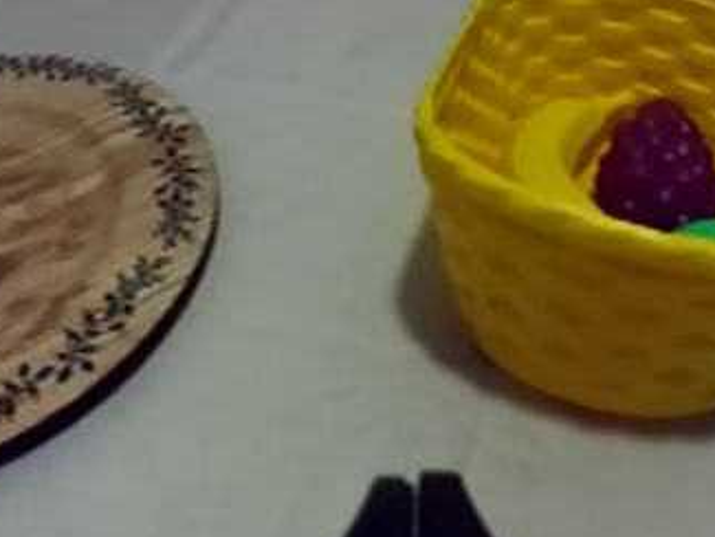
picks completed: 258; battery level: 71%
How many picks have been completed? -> 258 picks have been completed.
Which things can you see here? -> I can see a wooden board with a leafy border, a yellow basket, a yellow banana, a purple bunch of grapes, part of something green and the dark gripper tips.
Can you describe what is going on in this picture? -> A yellow woven-look basket holding toy-like fruit sits on a pale surface, with a wooden piece decorated with a dark leafy border across from it. The dark tips of a gripper show at the bottom edge. Nothing is being held at the moment.
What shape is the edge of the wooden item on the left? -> Its visible edge is rounded, like part of a circle.
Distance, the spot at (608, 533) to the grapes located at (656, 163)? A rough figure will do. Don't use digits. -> Seventeen centimetres.
